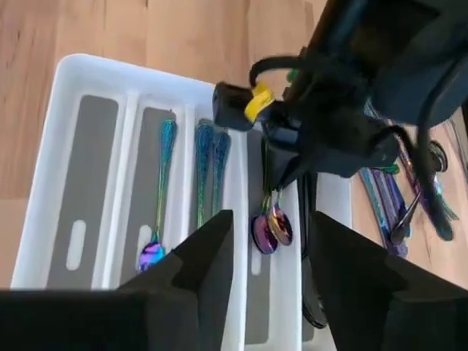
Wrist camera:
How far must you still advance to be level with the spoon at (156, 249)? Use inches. The spoon at (156, 249): 6.5 in.
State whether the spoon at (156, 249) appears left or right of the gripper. Left, that's it.
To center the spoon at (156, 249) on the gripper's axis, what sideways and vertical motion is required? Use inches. Shift 3.6 in left and 4.9 in down.
